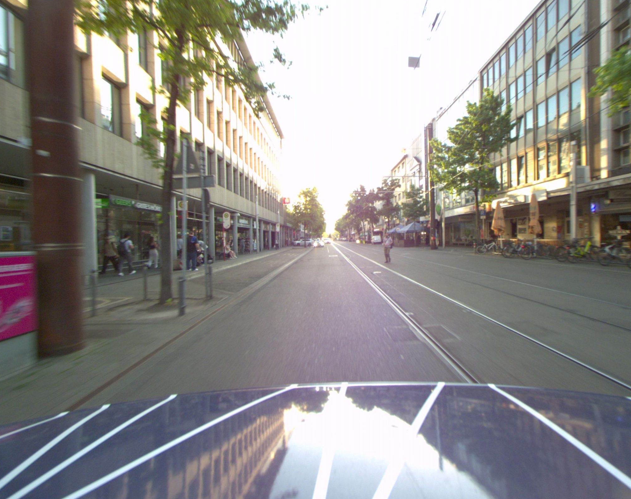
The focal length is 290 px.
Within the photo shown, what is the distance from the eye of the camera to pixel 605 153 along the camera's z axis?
44.3 feet

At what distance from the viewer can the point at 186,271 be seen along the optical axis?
1374cm

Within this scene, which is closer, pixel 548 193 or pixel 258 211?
pixel 548 193

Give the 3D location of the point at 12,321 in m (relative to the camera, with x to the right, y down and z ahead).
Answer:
(-3.49, 0.82, 3.75)

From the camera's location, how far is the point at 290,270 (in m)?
15.6

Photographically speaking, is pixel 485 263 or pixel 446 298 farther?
pixel 485 263

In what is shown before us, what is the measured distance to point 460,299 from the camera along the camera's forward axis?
22.6ft

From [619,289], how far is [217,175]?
20.9 m

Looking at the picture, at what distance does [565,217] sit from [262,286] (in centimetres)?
1978

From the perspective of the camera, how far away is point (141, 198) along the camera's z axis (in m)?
15.9

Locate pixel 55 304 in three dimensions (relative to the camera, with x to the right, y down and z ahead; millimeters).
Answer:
(-3430, 721, 4217)

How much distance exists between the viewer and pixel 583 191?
12580 millimetres

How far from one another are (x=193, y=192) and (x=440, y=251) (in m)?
23.3

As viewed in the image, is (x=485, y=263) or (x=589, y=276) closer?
(x=589, y=276)

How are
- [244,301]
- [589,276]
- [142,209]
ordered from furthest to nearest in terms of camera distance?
[142,209] > [589,276] > [244,301]

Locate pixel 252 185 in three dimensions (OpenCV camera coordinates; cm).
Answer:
(-633, -662, 3014)

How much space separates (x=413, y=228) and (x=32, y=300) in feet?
121

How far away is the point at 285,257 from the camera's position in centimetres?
2504

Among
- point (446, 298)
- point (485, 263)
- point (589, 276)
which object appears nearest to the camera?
point (446, 298)

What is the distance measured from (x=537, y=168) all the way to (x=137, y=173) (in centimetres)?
2418

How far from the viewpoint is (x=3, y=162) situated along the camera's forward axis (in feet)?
28.8

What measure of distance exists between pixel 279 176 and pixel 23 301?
44156 millimetres

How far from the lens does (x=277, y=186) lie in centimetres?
4539
